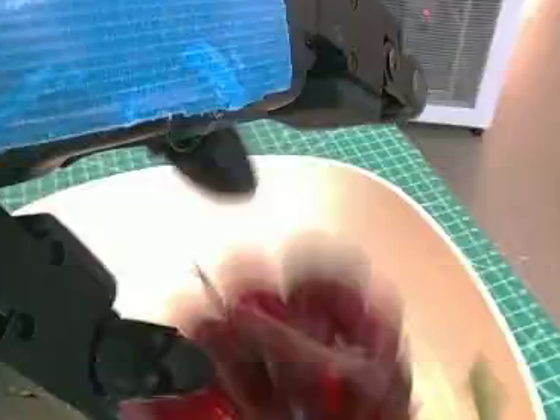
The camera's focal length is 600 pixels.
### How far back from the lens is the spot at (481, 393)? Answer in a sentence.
From the lens, the spot at (481, 393) is about 9.2 in away.

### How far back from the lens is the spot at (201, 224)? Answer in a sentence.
From the lens, the spot at (201, 224) is about 12.8 in away.

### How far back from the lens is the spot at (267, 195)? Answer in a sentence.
From the lens, the spot at (267, 195) is about 12.7 in away.

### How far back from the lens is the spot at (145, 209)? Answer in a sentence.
From the lens, the spot at (145, 209) is about 12.3 in away.

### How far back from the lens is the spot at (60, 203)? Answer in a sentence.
From the lens, the spot at (60, 203) is about 11.3 in away.

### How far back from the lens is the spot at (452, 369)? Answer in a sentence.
From the lens, the spot at (452, 369) is about 10.1 in away.

